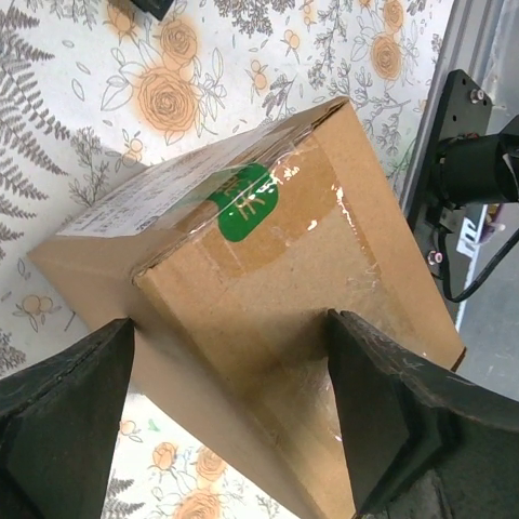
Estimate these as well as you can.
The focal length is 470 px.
Operator: Check whether the width of the green logo is under 3 cm.
Robot: yes
Operator: Estimate the distance from the camera to the green logo. Roughly is fine.
Robot: 13 cm
